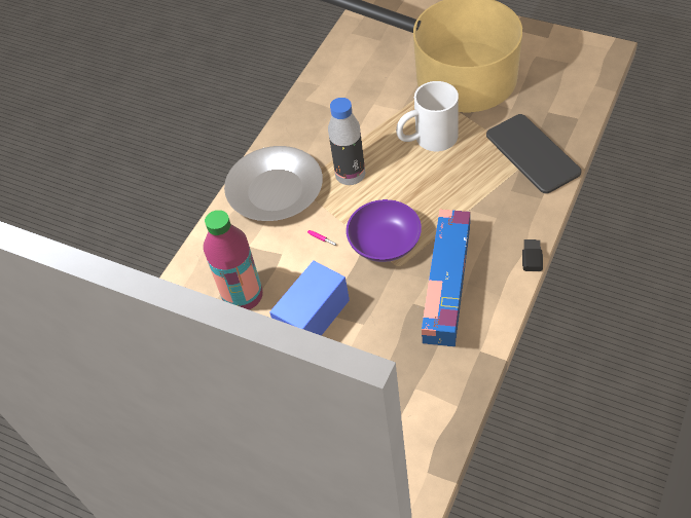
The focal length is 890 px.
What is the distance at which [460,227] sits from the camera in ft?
4.05

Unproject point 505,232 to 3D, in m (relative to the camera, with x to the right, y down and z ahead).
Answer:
(0.228, -0.037, 1.270)

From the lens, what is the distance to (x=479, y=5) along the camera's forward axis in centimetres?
144.2

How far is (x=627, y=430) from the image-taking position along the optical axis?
6.708ft

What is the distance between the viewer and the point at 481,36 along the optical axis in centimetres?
148.9

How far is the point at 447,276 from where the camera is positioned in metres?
1.19

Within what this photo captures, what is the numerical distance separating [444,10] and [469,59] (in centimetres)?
9.0

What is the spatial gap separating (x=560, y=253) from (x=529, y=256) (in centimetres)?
116.9

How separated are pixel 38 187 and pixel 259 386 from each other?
7.302 feet

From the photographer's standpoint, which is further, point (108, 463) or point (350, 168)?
point (350, 168)

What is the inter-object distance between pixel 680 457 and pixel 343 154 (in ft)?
3.39

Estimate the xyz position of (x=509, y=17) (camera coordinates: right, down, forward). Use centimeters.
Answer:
(26.1, -38.4, 141.7)

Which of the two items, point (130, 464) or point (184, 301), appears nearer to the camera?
point (184, 301)

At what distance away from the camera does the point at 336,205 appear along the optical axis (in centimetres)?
133.0

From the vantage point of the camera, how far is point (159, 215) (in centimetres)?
256.4

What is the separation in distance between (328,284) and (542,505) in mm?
1044

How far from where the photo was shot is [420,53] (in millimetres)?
1378

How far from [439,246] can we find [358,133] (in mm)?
204

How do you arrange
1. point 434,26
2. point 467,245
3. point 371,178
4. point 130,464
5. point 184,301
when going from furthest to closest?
1. point 434,26
2. point 371,178
3. point 467,245
4. point 130,464
5. point 184,301

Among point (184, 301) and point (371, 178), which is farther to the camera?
point (371, 178)

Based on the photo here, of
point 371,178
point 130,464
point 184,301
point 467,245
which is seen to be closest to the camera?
point 184,301

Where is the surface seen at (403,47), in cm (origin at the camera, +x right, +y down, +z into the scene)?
(9.9, -35.9, 151.9)

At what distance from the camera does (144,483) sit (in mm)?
1029
